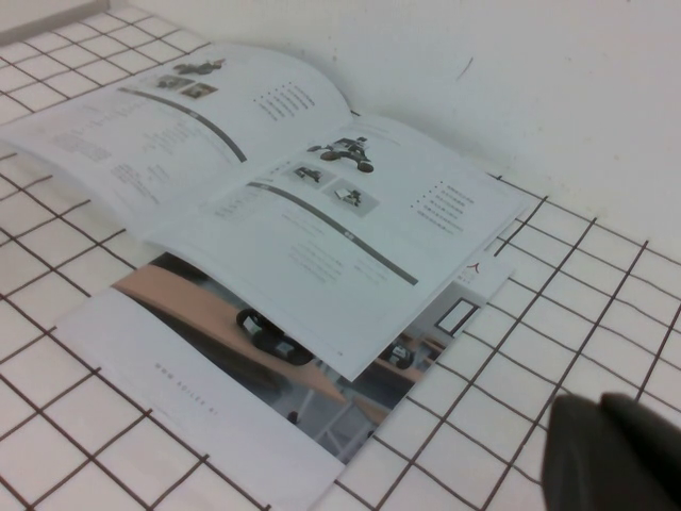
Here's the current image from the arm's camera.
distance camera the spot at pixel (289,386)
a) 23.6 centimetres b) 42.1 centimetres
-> b) 42.1 centimetres
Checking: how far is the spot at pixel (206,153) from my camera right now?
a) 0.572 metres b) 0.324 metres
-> a) 0.572 metres
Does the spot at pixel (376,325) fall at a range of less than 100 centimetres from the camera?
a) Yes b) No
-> a) Yes
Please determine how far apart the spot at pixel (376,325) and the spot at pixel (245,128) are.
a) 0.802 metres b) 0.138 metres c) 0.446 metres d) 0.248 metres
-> d) 0.248 metres
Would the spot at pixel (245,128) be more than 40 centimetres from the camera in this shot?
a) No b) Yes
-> b) Yes
